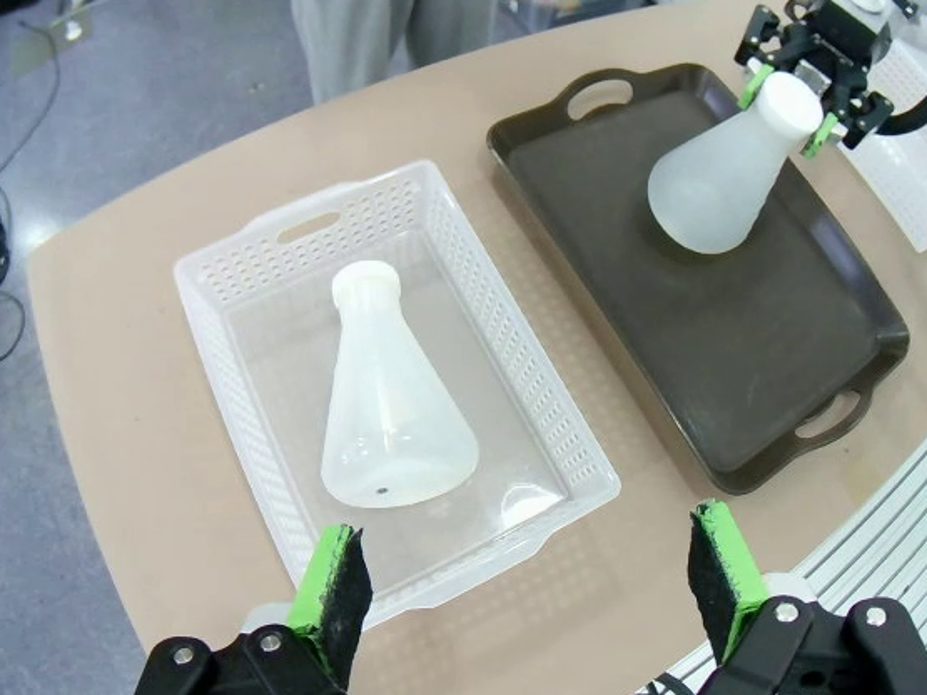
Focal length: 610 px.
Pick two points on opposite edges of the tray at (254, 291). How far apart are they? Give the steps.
True size ≈ 21.1 cm
Edge pixels: (245, 467), (523, 318)
Apparent size = √((523 - 245)² + (467 - 318)²) = 315 px
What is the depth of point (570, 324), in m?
0.500
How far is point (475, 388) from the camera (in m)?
0.471
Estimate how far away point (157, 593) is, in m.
0.389
